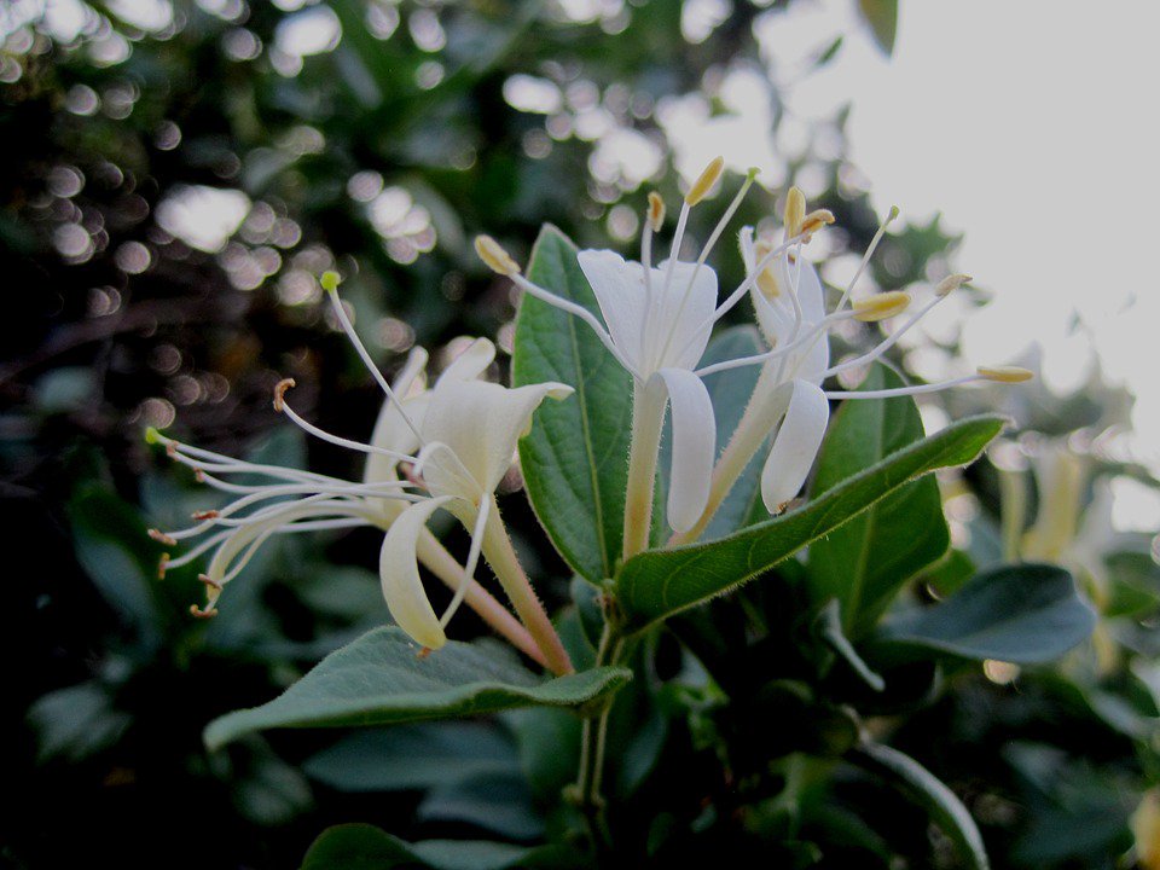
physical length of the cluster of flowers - 3.8 inches
